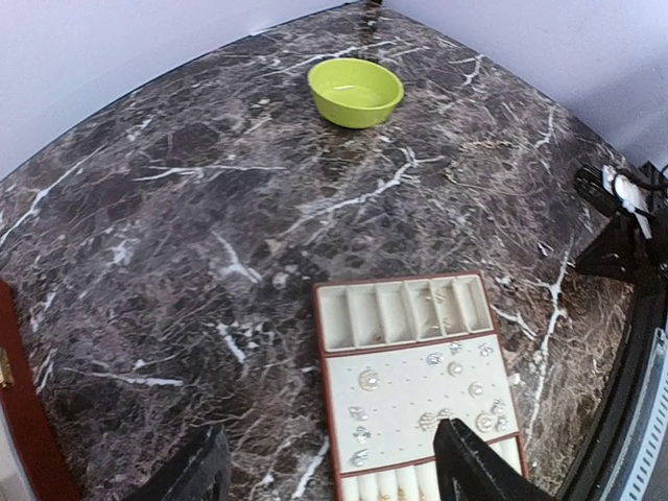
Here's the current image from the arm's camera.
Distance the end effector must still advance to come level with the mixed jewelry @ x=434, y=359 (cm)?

14.6

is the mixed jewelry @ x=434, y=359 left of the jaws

nope

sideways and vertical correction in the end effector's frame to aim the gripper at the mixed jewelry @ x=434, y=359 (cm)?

right by 8.3 / down by 9.8

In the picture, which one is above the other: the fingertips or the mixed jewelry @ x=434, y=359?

the mixed jewelry @ x=434, y=359

